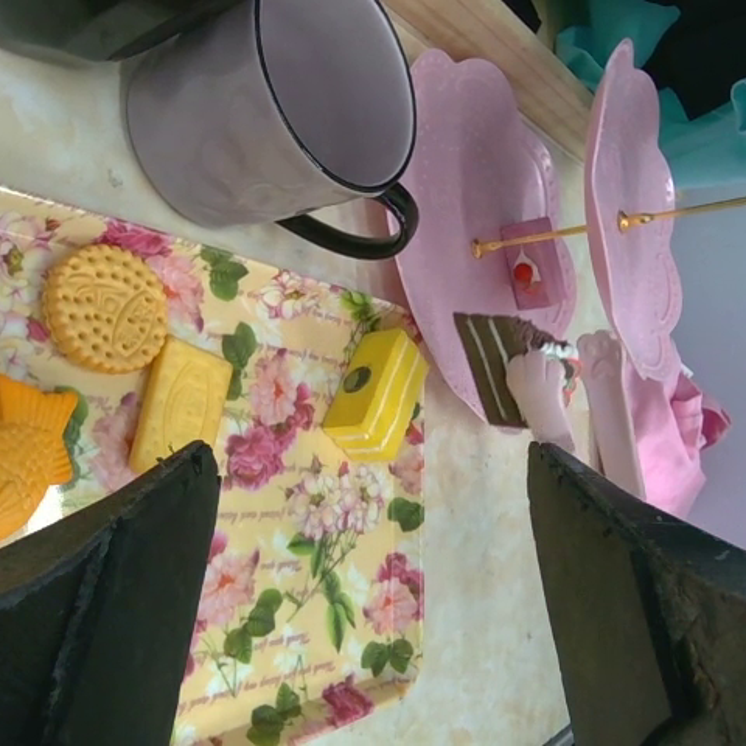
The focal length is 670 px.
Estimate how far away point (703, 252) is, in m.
0.779
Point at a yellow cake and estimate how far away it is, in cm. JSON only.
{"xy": [373, 393], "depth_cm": 33.9}
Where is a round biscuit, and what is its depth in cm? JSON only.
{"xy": [104, 305], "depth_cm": 24.5}
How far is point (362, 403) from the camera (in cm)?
33.8
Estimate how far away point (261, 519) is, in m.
0.306
